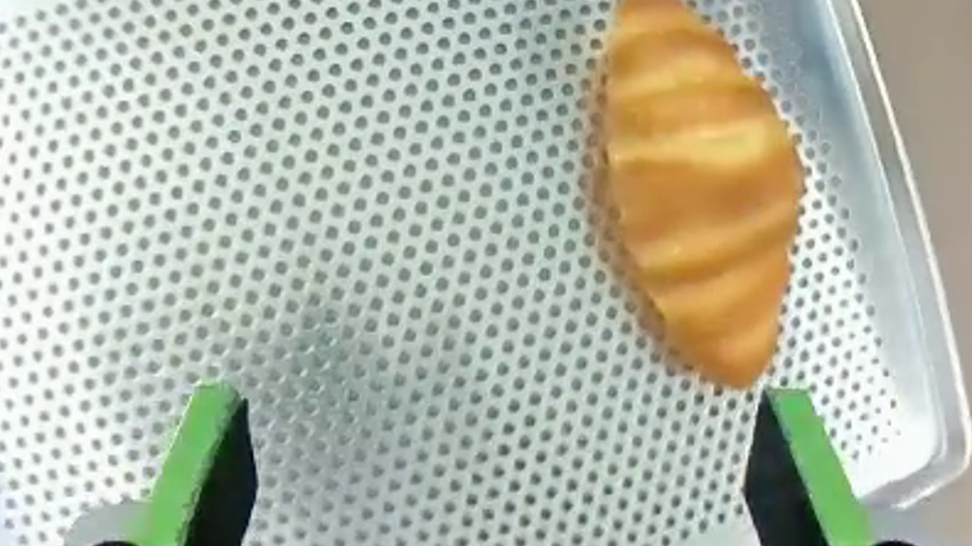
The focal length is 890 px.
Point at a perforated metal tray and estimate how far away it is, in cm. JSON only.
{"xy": [254, 129], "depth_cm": 30.7}
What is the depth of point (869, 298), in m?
0.346
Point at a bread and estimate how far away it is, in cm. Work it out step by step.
Location: (702, 158)
Endpoints: (703, 20), (703, 375)
Size in the image = 375 − 20 = 355 px
Real size ≈ 12.6 cm
Distance from the camera = focal length × real size / size in the image = 890 × 12.6 / 355 = 31.6 cm
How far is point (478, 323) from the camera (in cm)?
31.3
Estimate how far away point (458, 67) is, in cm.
32.5
